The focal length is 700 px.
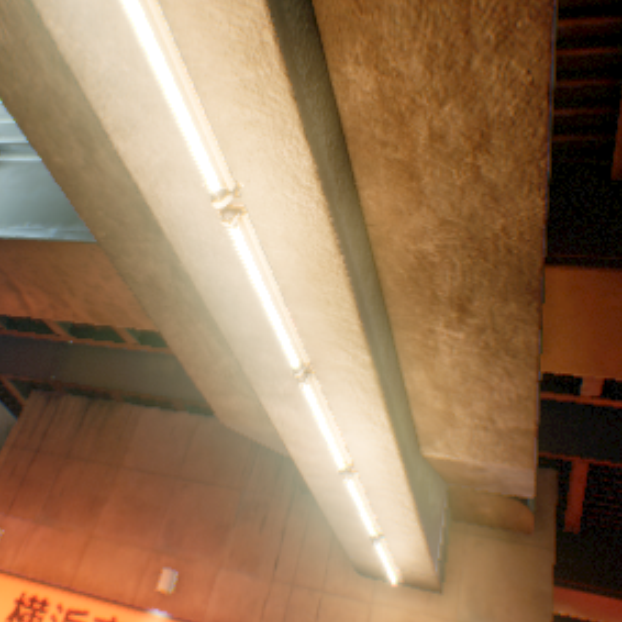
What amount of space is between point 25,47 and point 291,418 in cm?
493

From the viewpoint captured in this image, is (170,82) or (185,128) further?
(185,128)

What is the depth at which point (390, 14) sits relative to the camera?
425cm

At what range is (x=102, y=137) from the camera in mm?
5849

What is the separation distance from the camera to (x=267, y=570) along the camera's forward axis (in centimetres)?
1392

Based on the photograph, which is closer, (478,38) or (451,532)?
(478,38)

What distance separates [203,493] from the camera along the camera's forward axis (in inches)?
593

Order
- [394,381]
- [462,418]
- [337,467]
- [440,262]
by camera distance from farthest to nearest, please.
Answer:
[337,467], [462,418], [394,381], [440,262]

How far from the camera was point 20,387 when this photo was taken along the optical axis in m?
19.1

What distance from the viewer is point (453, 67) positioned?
4.47 meters

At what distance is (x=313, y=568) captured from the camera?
45.2 feet

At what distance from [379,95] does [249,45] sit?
121 centimetres

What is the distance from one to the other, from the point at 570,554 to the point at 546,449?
360 cm

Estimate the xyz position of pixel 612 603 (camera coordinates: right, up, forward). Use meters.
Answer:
(6.36, -6.12, 16.05)

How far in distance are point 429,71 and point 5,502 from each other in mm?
14949

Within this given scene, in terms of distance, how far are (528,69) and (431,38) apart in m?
0.63

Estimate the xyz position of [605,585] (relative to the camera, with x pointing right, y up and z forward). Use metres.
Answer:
(6.17, -5.70, 15.87)

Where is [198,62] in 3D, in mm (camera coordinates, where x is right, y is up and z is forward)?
(-687, 1520, 4113)

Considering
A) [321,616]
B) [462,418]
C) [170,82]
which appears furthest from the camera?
[321,616]

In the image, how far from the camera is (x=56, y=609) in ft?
46.4

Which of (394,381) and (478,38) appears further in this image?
(394,381)

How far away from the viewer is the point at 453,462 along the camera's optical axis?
33.0 ft

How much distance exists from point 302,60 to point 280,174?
84cm
